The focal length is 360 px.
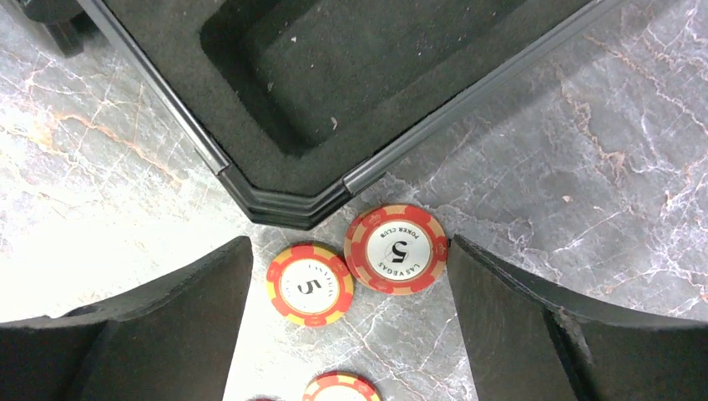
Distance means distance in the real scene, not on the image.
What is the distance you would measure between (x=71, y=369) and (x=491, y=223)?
139 mm

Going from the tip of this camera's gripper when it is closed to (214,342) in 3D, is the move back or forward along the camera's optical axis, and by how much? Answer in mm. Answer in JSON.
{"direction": "back", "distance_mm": 42}

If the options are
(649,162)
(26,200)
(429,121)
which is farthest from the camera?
(26,200)

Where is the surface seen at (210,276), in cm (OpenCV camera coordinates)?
(-4.1, 2.2, 10.5)

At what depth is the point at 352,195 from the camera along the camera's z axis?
9.4 centimetres

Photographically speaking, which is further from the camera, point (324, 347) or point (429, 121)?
point (324, 347)

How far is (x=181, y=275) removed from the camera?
0.100m

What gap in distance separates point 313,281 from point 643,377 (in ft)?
0.407

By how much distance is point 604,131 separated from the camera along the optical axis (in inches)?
5.37

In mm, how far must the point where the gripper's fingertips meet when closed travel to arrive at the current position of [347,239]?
5

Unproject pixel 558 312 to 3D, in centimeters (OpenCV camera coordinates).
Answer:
(4.1, 2.2, 7.2)

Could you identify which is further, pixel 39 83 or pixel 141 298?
pixel 39 83

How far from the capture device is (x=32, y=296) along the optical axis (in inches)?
7.18

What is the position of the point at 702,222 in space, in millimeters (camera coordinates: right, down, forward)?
(137, 8, 140)

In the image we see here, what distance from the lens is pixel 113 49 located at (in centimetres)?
14.8

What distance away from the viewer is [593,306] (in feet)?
0.252

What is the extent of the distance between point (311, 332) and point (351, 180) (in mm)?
105

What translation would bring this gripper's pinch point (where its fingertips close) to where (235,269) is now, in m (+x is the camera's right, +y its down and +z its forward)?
(-0.040, 0.007, -0.023)

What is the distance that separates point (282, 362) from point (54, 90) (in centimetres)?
16.0

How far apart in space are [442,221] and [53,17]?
152 mm

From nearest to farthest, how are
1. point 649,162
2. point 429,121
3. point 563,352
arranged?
point 563,352 → point 429,121 → point 649,162

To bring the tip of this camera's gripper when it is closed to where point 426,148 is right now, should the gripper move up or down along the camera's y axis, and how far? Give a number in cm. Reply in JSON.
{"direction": "up", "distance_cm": 3.8}

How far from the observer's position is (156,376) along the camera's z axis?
0.076m

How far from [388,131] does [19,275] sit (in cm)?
20.5

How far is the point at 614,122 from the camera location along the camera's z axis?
135mm

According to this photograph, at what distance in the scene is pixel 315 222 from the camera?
0.318 ft

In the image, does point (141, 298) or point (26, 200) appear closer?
point (141, 298)
